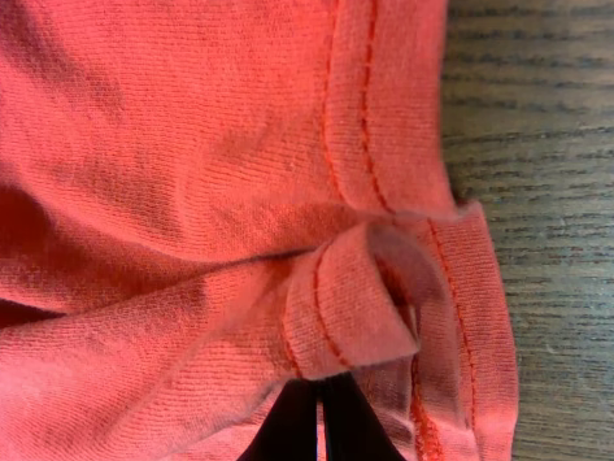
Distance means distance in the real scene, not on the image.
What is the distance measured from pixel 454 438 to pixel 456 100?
71mm

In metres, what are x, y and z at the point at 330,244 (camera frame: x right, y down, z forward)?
(0.004, 0.003, 0.077)

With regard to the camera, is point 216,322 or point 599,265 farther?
point 216,322

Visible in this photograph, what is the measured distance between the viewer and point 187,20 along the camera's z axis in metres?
0.068

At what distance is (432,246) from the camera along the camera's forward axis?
7.6 cm

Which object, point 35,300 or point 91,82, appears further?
point 35,300

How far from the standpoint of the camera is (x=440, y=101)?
0.066m

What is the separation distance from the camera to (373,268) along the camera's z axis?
73 mm

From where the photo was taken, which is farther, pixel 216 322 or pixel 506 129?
pixel 216 322

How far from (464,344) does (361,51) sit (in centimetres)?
5.8

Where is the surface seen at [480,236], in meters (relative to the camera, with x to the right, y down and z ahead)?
(0.031, 0.001, 0.074)

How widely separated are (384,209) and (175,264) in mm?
47

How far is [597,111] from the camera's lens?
61 millimetres

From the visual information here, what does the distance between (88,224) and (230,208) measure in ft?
0.112

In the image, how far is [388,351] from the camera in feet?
0.257

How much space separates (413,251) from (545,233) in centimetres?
2.3

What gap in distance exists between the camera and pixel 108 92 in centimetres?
7.8

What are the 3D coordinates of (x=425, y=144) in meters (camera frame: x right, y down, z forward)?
(0.019, -0.013, 0.065)

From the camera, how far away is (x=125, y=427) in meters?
0.106

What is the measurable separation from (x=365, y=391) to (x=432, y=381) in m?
0.014

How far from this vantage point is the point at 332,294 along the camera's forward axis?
75mm
